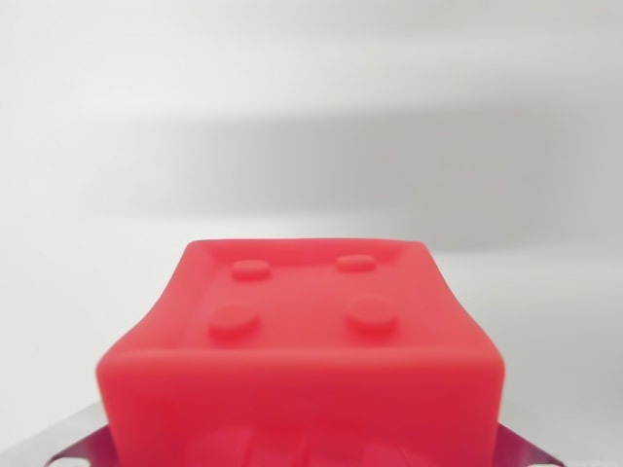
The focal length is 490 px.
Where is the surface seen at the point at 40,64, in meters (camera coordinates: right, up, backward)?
(-0.118, 0.072, -0.211)

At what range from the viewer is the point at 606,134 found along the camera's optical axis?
0.216 metres

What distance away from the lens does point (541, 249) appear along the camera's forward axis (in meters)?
0.231

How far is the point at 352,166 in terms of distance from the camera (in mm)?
222

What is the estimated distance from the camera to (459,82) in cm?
21.0

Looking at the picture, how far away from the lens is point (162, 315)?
0.258ft

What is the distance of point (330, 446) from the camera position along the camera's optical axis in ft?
0.235

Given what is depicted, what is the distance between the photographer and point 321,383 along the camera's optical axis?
0.222ft

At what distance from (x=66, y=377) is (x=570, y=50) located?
282 mm

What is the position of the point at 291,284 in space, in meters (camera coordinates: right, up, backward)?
(-0.005, -0.009, -0.091)

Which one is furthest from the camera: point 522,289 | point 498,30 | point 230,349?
point 522,289

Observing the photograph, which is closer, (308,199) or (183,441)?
(183,441)

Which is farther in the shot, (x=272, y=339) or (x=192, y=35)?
(x=192, y=35)

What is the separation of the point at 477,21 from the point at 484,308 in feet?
0.426

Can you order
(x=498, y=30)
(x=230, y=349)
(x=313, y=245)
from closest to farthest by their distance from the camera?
(x=230, y=349) < (x=313, y=245) < (x=498, y=30)

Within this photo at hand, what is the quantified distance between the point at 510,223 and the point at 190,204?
0.148m

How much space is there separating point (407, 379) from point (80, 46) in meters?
0.205

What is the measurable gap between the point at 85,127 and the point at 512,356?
0.229 metres

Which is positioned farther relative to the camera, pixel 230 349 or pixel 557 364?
pixel 557 364

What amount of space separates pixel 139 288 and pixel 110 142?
0.070 meters

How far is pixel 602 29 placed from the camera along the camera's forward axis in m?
0.203

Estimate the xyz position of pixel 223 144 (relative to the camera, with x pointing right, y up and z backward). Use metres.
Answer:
(-0.042, 0.040, -0.219)

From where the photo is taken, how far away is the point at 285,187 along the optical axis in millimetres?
225
